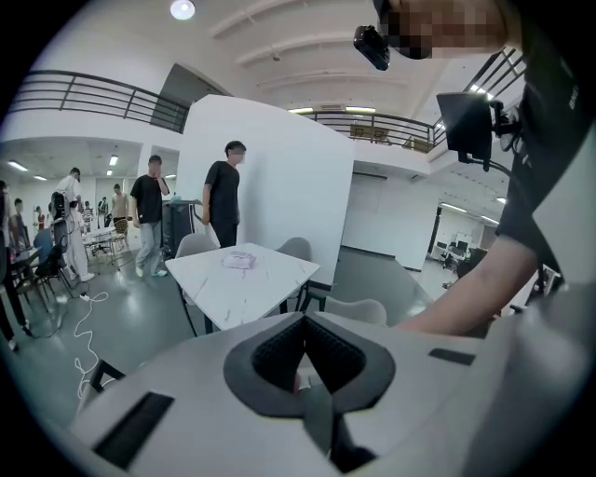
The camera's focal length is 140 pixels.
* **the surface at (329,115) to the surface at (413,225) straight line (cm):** 370
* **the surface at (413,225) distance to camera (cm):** 329
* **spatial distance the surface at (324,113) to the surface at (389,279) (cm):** 411
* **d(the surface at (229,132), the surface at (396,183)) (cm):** 403
